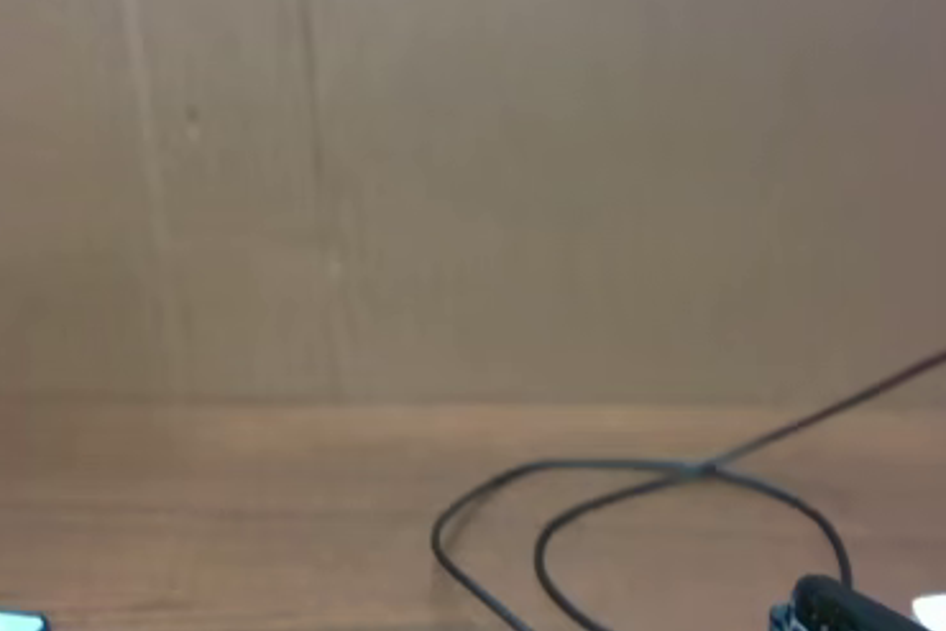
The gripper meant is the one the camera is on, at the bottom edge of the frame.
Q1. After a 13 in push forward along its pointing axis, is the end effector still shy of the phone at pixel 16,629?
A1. No

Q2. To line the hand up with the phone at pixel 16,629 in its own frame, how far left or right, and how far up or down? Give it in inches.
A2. Left: 7.3 in, down: 9.8 in

